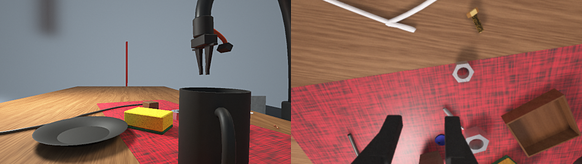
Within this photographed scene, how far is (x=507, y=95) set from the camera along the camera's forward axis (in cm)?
22.9

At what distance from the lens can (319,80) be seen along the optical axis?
0.228m

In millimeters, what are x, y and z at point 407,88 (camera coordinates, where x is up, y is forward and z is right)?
(-11, 229, -44)

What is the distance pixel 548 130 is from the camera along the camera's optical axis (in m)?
0.250

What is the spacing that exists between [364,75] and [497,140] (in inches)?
9.86

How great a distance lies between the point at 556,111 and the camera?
0.234 meters

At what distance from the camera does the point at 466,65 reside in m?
0.197

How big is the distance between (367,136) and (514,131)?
262 millimetres

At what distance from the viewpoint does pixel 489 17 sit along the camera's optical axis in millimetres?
187

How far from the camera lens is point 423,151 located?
282 millimetres

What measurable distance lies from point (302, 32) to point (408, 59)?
14.1 cm

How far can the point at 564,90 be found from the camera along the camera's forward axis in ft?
0.729

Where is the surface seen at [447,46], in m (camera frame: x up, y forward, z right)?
(0.048, 0.202, 0.015)

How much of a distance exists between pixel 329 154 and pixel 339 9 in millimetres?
269

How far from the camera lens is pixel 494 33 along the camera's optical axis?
7.62 inches

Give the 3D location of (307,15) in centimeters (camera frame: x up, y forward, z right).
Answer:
(8.3, 19.3, -16.1)

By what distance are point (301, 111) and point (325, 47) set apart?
0.425ft
